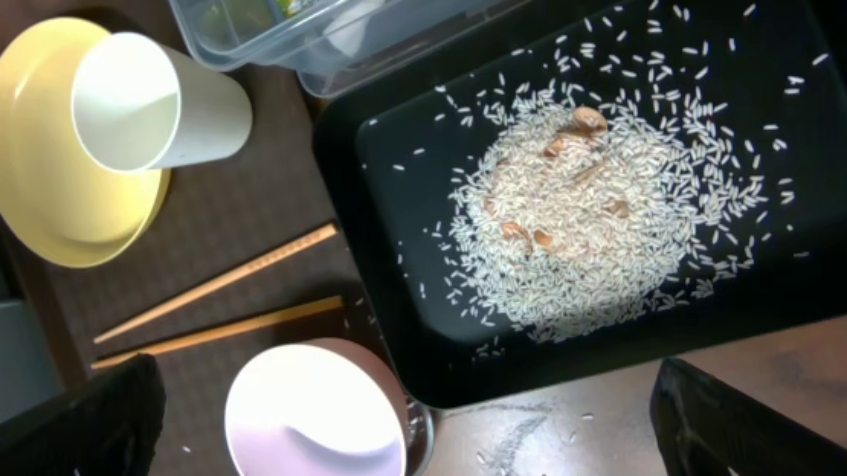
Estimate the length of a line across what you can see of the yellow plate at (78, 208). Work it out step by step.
Physical size ≈ 18.3 cm
Edges: (17, 37), (112, 259)
Size in pixels = √((112 − 17)² + (259 − 37)²) = 241 px
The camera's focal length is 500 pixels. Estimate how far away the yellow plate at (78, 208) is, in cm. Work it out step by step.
Depth = focal length × physical size / size in pixels = 500 × 18.3 / 241 = 38.0 cm
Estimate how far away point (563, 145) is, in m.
0.28
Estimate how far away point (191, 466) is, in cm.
38.7
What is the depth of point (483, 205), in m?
0.30
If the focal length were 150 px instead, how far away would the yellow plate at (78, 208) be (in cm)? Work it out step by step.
Depth = focal length × physical size / size in pixels = 150 × 18.3 / 241 = 11.4 cm
